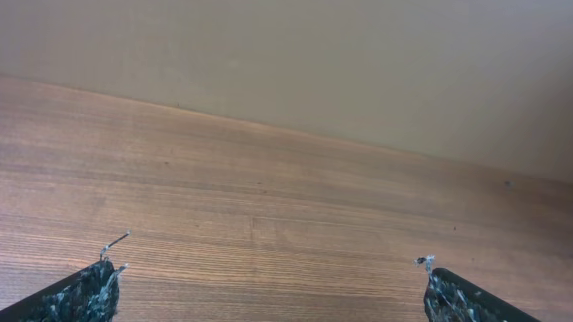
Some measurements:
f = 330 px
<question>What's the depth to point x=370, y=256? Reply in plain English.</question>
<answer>Somewhere near 386mm.</answer>
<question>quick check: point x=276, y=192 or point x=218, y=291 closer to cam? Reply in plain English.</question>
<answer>Point x=218, y=291, I think.</answer>
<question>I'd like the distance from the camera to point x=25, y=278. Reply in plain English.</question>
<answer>Its depth is about 247mm.</answer>
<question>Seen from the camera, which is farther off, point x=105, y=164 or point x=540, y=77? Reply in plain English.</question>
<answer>Point x=540, y=77 sits farther back.</answer>
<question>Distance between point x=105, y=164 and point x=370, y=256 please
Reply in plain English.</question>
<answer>I'd say 344mm.</answer>
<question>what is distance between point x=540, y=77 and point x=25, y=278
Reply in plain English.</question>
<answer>approx 886mm</answer>
